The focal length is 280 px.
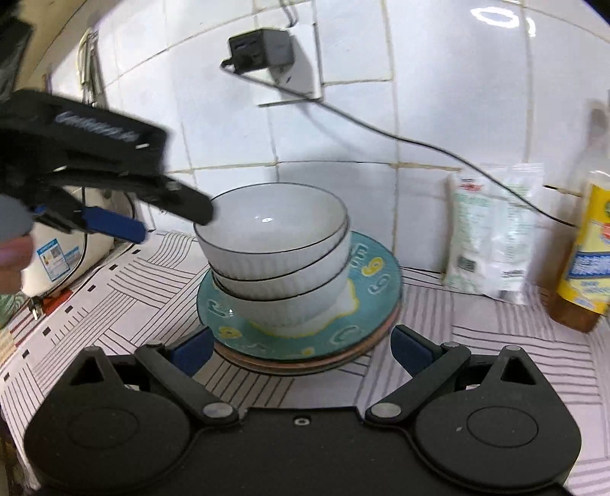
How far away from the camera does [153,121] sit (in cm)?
37.8

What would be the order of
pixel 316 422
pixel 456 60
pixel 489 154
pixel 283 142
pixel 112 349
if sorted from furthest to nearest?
pixel 283 142 > pixel 112 349 > pixel 489 154 > pixel 456 60 > pixel 316 422

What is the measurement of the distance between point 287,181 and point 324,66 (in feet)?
0.50

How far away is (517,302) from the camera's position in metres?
0.25

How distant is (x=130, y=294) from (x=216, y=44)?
360 mm

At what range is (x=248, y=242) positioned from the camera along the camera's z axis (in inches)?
8.85

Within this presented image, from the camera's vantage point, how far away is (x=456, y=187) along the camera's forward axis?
0.799ft

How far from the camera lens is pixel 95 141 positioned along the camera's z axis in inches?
3.26

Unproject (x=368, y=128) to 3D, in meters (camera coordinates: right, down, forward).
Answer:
(0.072, -0.145, 0.277)

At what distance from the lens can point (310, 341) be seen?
0.719 feet

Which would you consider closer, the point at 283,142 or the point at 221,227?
the point at 221,227

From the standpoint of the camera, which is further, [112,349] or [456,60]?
[112,349]

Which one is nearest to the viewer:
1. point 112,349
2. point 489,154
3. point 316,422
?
point 316,422

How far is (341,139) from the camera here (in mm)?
297

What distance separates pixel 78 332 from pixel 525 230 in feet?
1.77

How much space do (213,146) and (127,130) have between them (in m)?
0.29

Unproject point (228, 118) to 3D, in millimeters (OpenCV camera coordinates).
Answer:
(-97, -190, 332)

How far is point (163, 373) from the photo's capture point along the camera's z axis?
68 mm

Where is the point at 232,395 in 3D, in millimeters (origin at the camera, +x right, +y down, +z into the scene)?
(-57, 111, 211)

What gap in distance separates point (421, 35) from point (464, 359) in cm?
29.3

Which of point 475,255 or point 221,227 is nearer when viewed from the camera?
point 221,227

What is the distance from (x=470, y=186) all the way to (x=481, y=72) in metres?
0.12

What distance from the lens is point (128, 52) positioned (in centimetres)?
31.6
